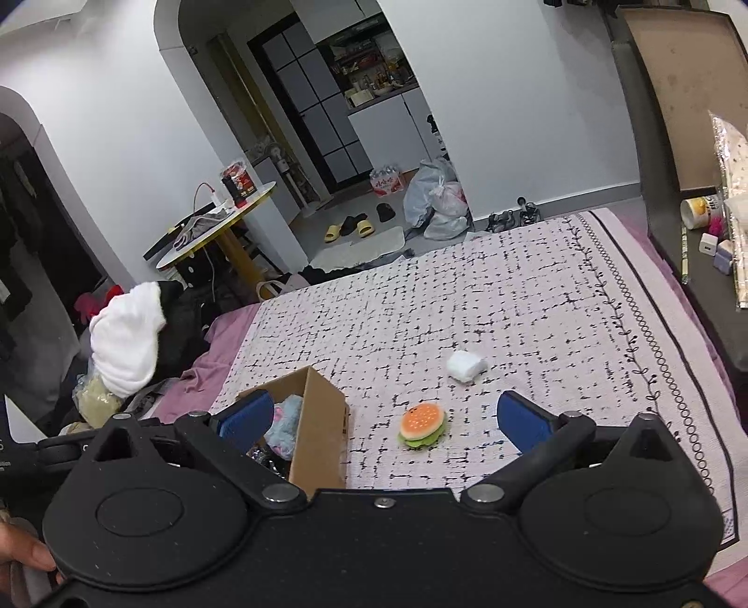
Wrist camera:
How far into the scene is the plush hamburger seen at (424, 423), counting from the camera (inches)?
Around 16 inches.
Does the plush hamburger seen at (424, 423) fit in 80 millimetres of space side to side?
Yes.
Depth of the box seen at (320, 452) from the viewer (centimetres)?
Around 38 centimetres.
